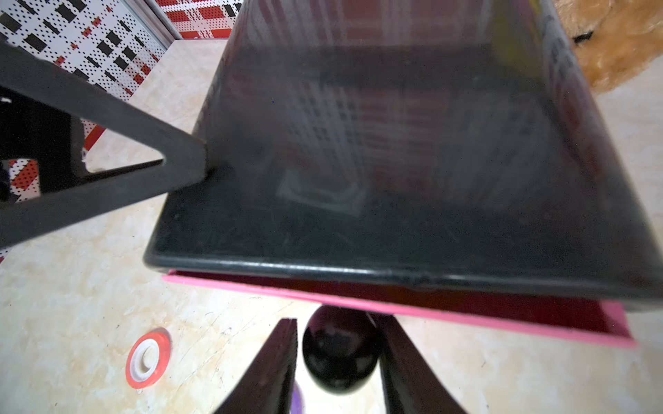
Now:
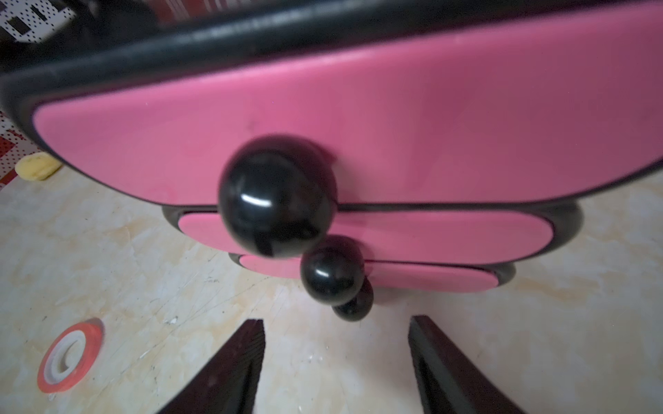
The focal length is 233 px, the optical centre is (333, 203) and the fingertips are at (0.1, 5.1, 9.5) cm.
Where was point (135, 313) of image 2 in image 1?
[194, 324]
